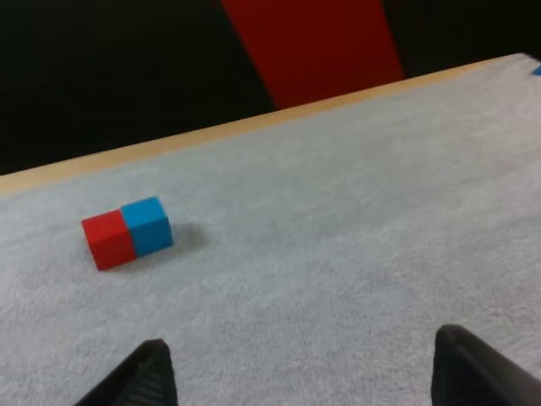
Which way, right or left, should the small blue cube @ (147, 222) be shifted to be centred horizontally in the image? Right.
Does the small blue cube @ (147, 222) measure narrower than 0.72 inches? (Y/N) N.
Looking at the gripper camera image, is the small red cube @ (110, 240) narrower than 3.4 inches? (Y/N) Y.
For the small red cube @ (110, 240) to reach the location of the small blue cube @ (147, 222), what distances along the camera's left/right, up/down and forward/back are needed? 1.2 inches to the right, 0.7 inches up and 0.4 inches forward.
